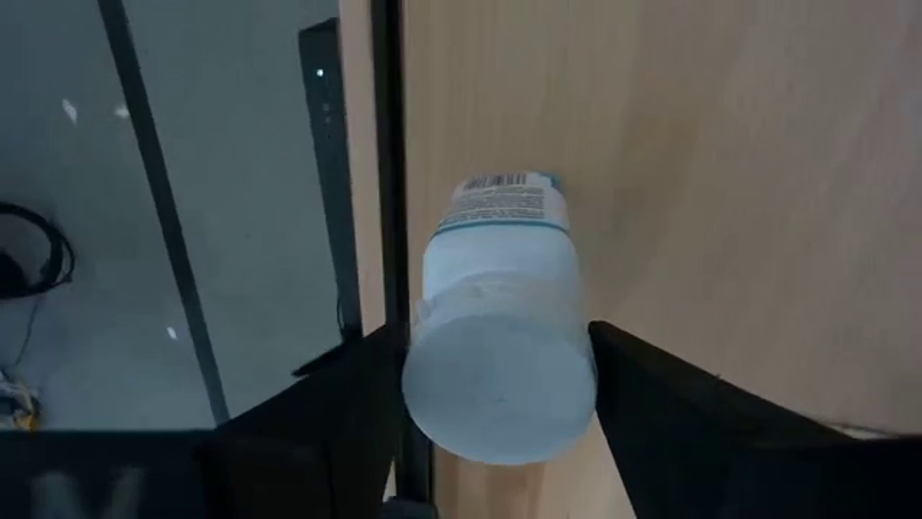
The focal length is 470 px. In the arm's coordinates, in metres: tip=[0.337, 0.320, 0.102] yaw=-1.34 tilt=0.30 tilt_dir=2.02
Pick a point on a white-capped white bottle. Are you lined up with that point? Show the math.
White-capped white bottle: pixel (499, 346)
Where the gripper would land: (507, 345)
Error right in the picture ≈ 0.003 m
Error up in the picture ≈ 0.014 m
Picture right, in the arm's axes = (cos(yaw), sin(yaw)) = (cos(-1.34), sin(-1.34)) = (0.229, -0.973)
Picture up, in the arm's axes = (-sin(yaw), cos(yaw)) = (0.973, 0.229)
Move = error right × picture right + error up × picture up = 0.003 × (0.229, -0.973) + 0.014 × (0.973, 0.229) = (0.014, 0.000) m
Goal = tip + move = (0.337, 0.320) + (0.014, 0.000) = (0.351, 0.320) m
Length of the move = √(0.014² + 0.000²) = 0.014 m
Lined up (within 0.02 m)? 0.014 < 0.02, so yes
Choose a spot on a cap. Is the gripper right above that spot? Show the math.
Cap: pixel (434, 312)
Where the gripper would land: (507, 345)
Error right in the picture ≈ -0.010 m
Error up in the picture ≈ 0.017 m
Picture right, in the arm's axes = (cos(yaw), sin(yaw)) = (cos(-1.34), sin(-1.34)) = (0.229, -0.973)
Picture up, in the arm's axes = (-sin(yaw), cos(yaw)) = (0.973, 0.229)
Move = error right × picture right + error up × picture up = -0.010 × (0.229, -0.973) + 0.017 × (0.973, 0.229) = (0.014, 0.014) m
Goal = tip + move = (0.337, 0.320) + (0.014, 0.014) = (0.351, 0.334) m
Length of the move = √(0.014² + 0.014²) = 0.01980 m
Lined up (within 0.02 m)? 0.01980 < 0.02, so yes
